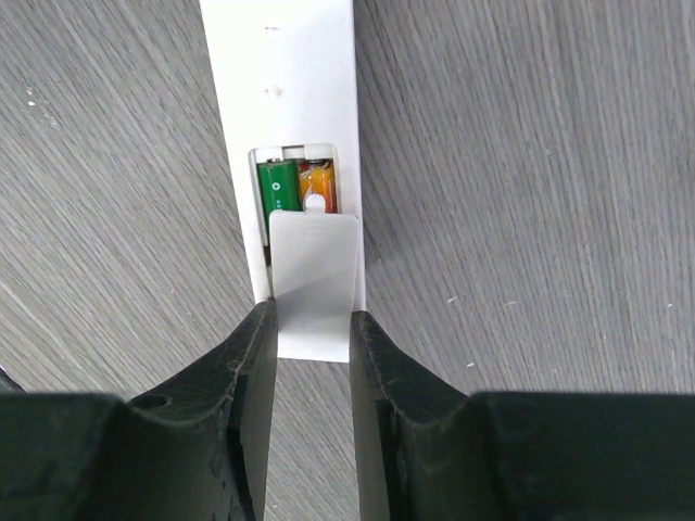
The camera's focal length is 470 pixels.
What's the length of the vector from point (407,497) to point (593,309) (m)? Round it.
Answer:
0.15 m
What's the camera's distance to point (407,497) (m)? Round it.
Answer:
0.06 m
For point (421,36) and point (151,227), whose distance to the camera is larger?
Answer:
Point (151,227)
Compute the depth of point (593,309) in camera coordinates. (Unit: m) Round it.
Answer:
0.18 m
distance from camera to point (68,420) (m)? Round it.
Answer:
0.03 m
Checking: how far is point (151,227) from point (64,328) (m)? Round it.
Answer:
0.06 m
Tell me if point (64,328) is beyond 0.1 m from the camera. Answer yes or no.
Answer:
Yes
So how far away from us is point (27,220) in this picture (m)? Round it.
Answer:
0.15 m
